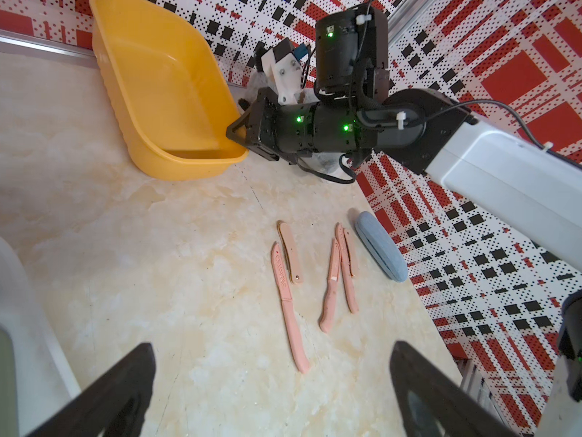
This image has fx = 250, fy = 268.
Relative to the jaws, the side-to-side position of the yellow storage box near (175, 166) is 11.3 cm left.
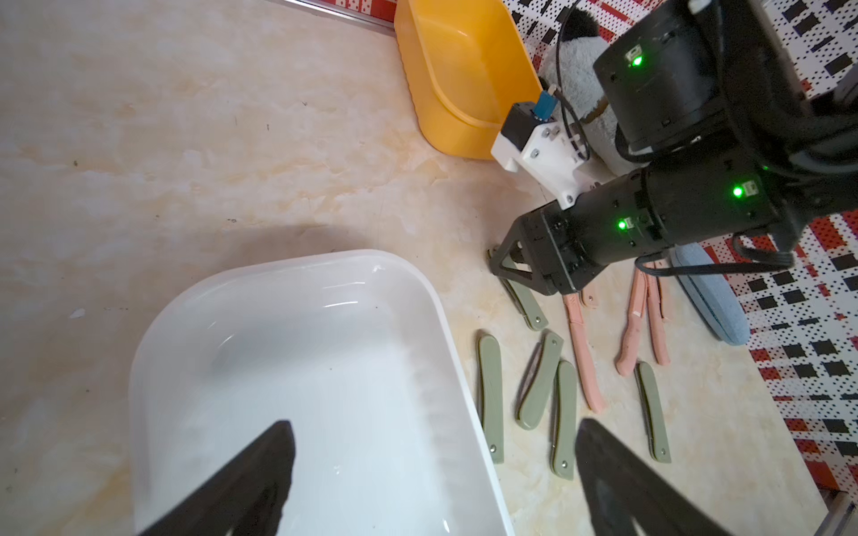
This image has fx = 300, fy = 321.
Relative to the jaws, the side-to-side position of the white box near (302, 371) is 9.4 cm left.
